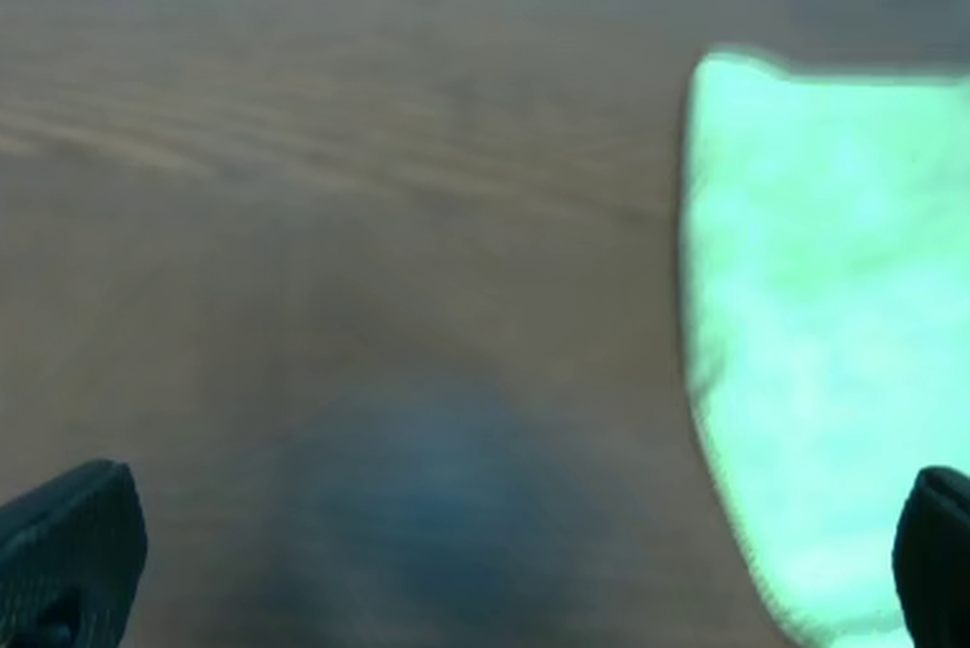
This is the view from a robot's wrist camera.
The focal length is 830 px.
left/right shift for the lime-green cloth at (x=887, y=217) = 18.2 centimetres to the right
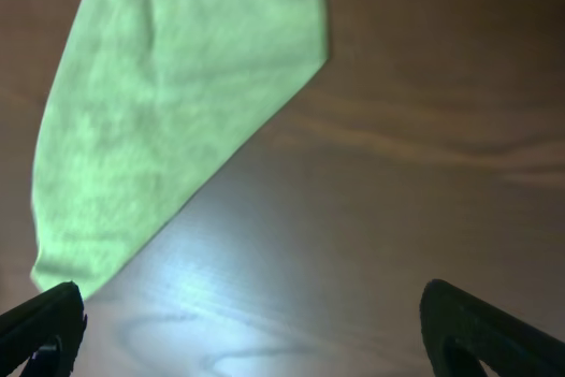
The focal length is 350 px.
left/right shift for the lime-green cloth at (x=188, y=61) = 5.4 centimetres to the left
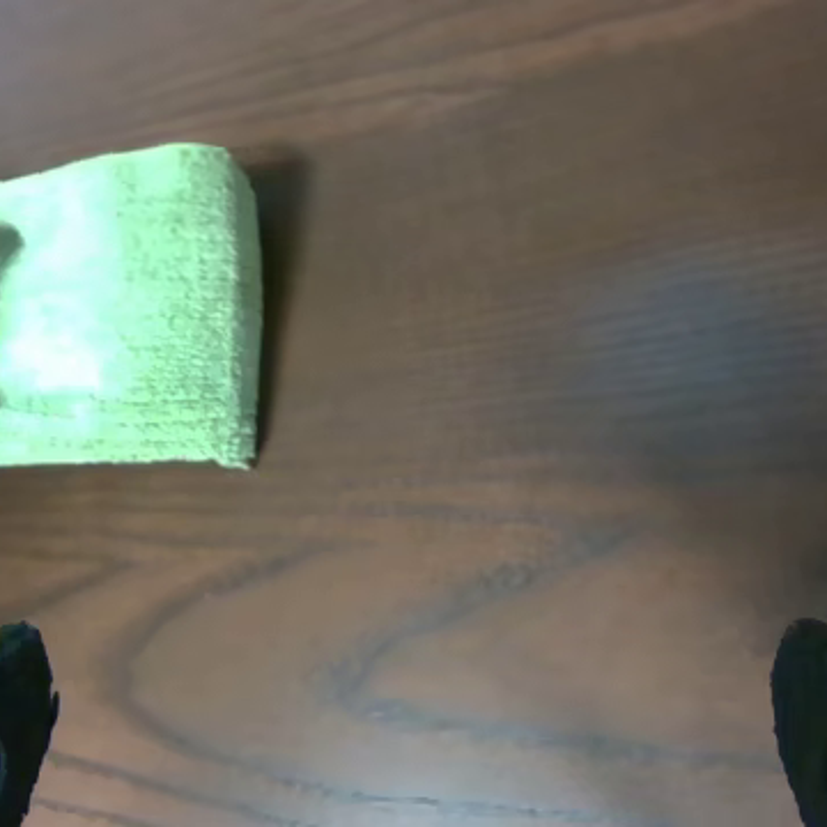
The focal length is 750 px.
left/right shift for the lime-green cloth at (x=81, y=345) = 12.3 centimetres to the left
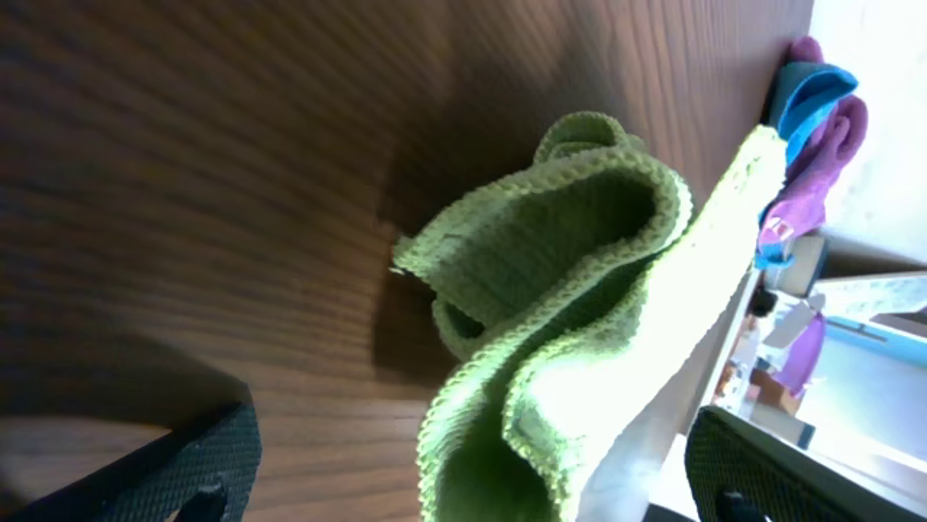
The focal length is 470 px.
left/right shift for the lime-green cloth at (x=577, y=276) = 2.2 centimetres to the right
